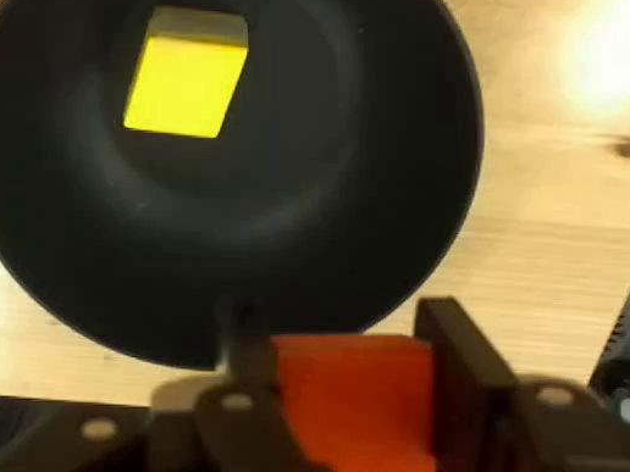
Does the yellow block at pixel (187, 88) fall short of being as close to the camera as the orange-red block at pixel (360, 425)? -> yes
If you sort the yellow block at pixel (187, 88) and the orange-red block at pixel (360, 425) by x ascending, which is at index 0, the yellow block at pixel (187, 88) or the orange-red block at pixel (360, 425)? -> the yellow block
If the orange-red block at pixel (360, 425) were nudged slightly leftward in the image, would it get farther sideways from the yellow block at pixel (187, 88)? -> no
Consider two claims. First: the orange-red block at pixel (360, 425) is farther from the lens than the yellow block at pixel (187, 88). Second: the yellow block at pixel (187, 88) is farther from the lens than the orange-red block at pixel (360, 425). Which one is correct, the first claim or the second claim? -> the second claim
